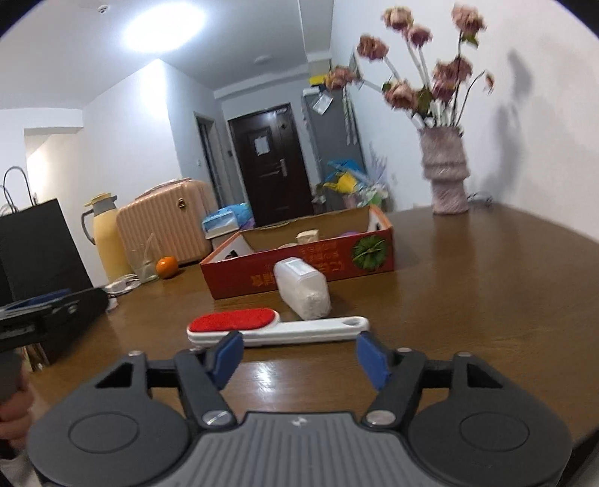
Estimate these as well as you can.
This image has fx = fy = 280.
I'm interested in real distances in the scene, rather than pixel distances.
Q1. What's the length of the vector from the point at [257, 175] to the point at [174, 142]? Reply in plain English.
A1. Straight-line distance, the point at [257, 175] to the point at [174, 142]: 2.27 metres.

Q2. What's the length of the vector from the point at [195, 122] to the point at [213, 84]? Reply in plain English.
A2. Straight-line distance, the point at [195, 122] to the point at [213, 84]: 1.09 metres.

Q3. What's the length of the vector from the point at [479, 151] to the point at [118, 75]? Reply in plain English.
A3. Straight-line distance, the point at [479, 151] to the point at [118, 75]: 3.57 metres.

